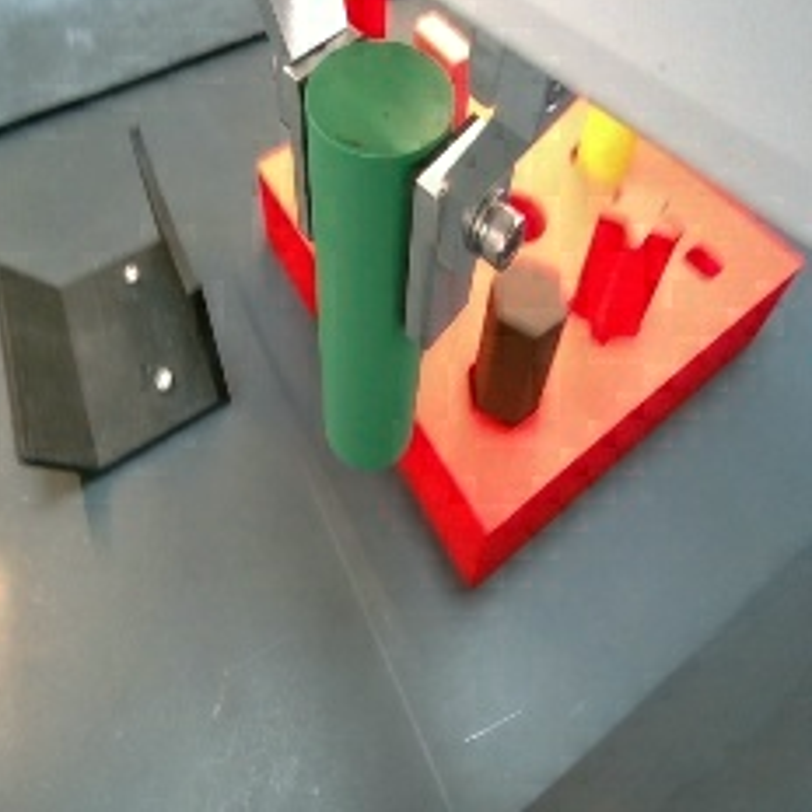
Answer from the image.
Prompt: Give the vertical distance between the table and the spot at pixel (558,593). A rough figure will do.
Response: It's 0 millimeters up.

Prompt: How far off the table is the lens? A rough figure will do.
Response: The camera is at 265 millimeters.

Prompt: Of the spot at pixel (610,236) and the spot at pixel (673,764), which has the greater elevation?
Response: It's the spot at pixel (610,236).

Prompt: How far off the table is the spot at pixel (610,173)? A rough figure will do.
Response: It's 58 millimeters up.

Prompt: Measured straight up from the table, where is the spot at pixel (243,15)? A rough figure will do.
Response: Its height is 17 millimeters.

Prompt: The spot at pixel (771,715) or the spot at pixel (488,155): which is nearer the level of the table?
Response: The spot at pixel (771,715) is lower.

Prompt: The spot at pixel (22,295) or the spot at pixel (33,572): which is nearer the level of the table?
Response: The spot at pixel (33,572) is lower.

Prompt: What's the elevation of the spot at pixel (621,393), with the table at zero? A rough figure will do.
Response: Its height is 49 millimeters.

